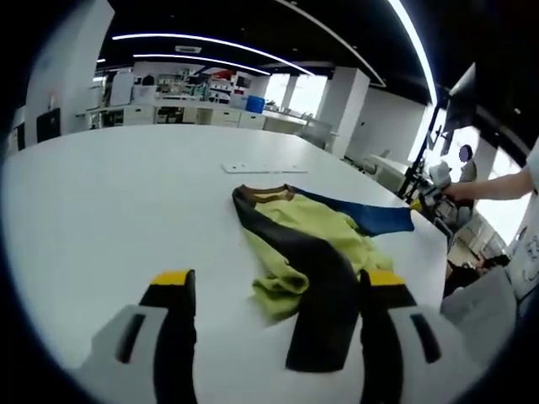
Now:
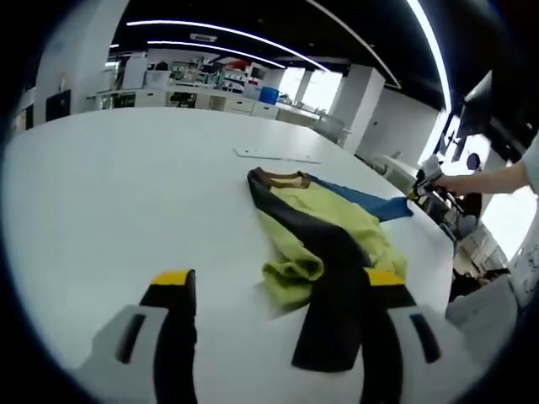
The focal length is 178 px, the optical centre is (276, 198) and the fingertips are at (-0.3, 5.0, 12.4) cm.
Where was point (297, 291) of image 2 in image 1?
[286, 303]
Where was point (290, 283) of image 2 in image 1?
[279, 295]
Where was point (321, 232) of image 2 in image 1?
[304, 248]
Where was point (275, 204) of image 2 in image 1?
[260, 221]
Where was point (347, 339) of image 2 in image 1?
[336, 343]
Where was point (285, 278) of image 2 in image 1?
[274, 291]
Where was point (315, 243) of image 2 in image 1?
[298, 258]
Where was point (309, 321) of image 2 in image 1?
[299, 327]
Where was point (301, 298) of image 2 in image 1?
[289, 308]
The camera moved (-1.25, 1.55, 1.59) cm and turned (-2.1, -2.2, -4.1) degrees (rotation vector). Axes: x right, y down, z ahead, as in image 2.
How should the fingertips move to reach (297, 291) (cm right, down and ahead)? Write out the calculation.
Same point in image 1: (286, 303)
Lens distortion: too large to triangulate
Depth by eye ~ 16.2 cm
Right of the camera ~ 2.1 cm
Down from the camera ~ 9.5 cm
Offset = (right, down, depth) - fingertips = (2.1, 9.5, 16.2) - (-0.3, 5.0, 12.4) = (2.4, 4.5, 3.8) cm
Between the fingers? no
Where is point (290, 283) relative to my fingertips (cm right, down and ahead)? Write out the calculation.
Same point in image 1: (279, 295)
Lens distortion: too large to triangulate
Depth by eye ~ 16.5 cm
Right of the camera ~ 1.3 cm
Down from the camera ~ 8.6 cm
Offset = (right, down, depth) - fingertips = (1.3, 8.6, 16.5) - (-0.3, 5.0, 12.4) = (1.6, 3.6, 4.1) cm
Between the fingers? no
